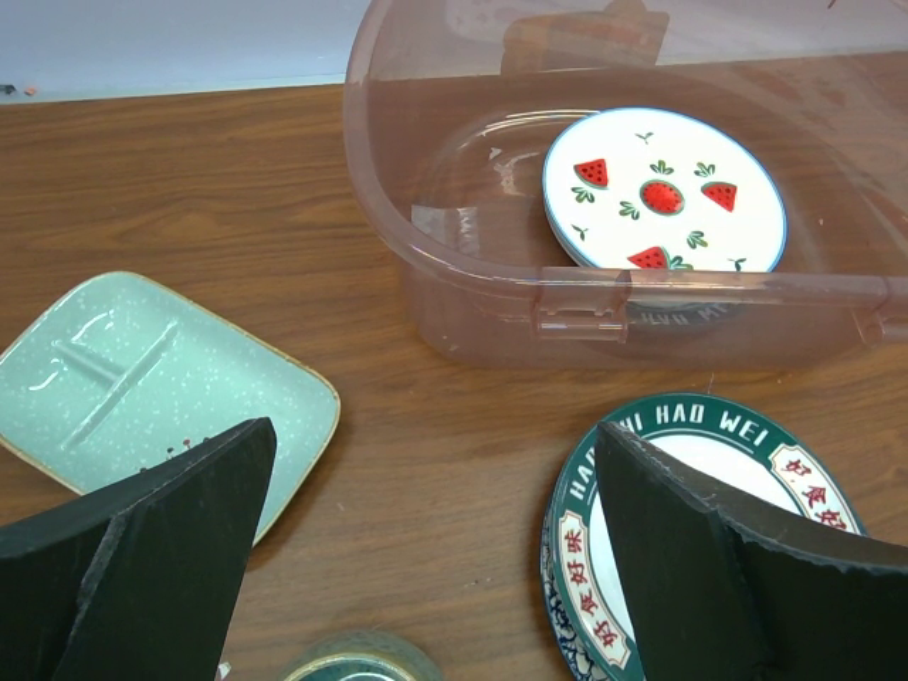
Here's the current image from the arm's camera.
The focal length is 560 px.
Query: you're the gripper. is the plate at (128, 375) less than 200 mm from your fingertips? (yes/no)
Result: No.
